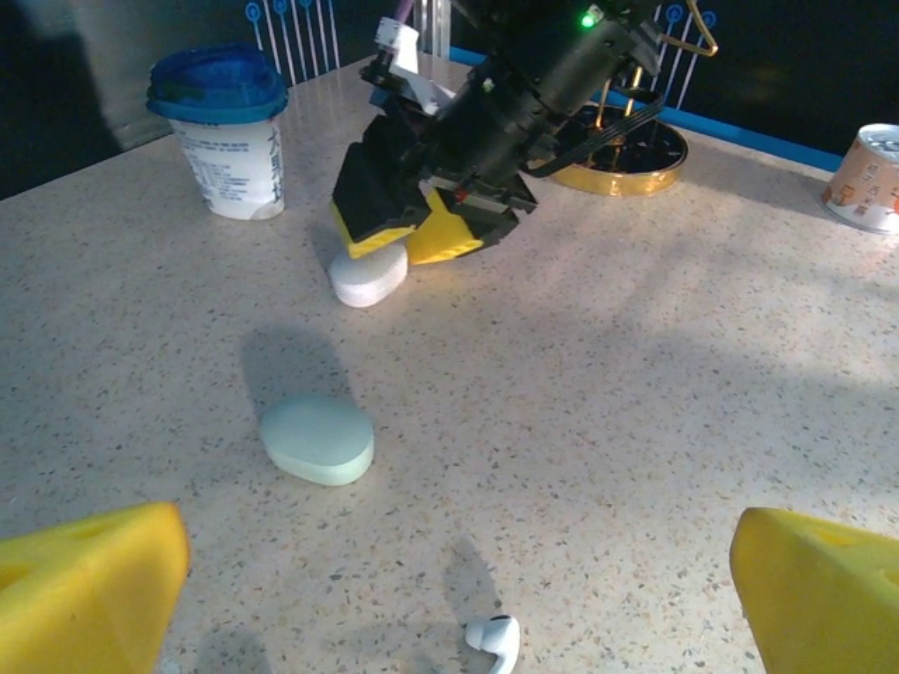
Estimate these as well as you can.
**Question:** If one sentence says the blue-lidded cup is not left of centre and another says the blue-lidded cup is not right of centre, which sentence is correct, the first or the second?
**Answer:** The second.

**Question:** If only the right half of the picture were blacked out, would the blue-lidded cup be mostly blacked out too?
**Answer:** No.

